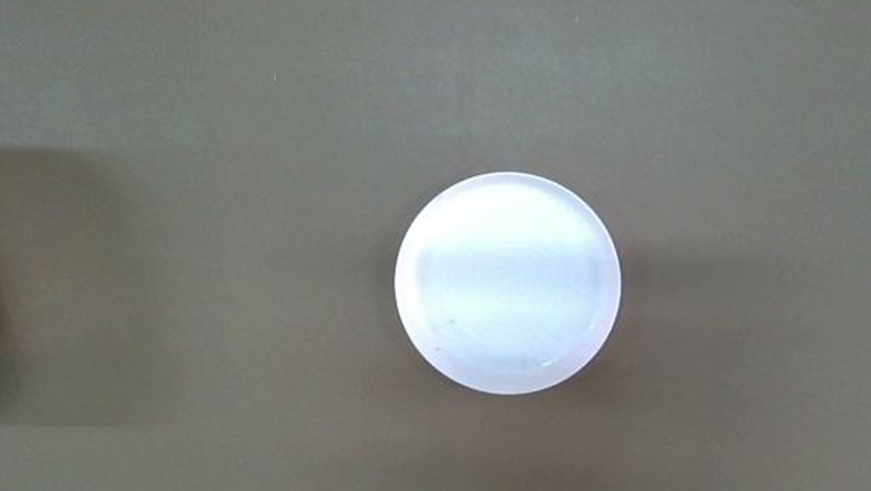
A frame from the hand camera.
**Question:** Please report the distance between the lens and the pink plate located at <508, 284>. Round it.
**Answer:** Somewhere near 50 cm.

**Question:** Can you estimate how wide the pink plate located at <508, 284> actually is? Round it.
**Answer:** That'd be about 18 cm.

